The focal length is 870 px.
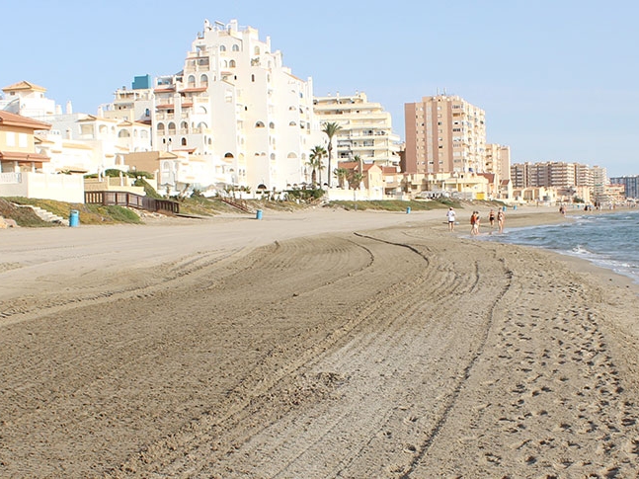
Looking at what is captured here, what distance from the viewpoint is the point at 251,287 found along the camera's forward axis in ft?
48.1

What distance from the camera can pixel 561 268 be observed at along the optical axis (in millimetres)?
20372

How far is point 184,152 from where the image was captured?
3107 inches

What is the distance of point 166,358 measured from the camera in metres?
8.00

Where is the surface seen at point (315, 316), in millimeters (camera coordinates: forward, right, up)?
(10886, -43, -960)

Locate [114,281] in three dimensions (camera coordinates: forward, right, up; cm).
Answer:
(1572, -364, -75)

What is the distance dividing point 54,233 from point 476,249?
14.6 m

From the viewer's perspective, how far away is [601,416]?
594 centimetres

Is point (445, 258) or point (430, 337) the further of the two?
point (445, 258)

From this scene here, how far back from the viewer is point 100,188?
53.1 m

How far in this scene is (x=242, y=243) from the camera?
28.9 meters

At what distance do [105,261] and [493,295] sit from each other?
1016cm

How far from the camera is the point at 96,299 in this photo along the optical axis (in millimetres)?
12766

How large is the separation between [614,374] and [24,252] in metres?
18.1

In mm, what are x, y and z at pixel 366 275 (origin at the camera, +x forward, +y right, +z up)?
(17255, 948, -704)

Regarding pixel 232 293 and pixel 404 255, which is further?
pixel 404 255

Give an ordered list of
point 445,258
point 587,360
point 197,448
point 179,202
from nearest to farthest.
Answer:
point 197,448 → point 587,360 → point 445,258 → point 179,202

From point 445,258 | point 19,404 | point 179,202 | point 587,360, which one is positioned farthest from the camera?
point 179,202

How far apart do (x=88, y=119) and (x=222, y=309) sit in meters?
65.0

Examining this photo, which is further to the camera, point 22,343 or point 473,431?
point 22,343

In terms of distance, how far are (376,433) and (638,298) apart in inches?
402

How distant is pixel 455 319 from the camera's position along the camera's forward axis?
10.9 metres

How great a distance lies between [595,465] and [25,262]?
1689 cm
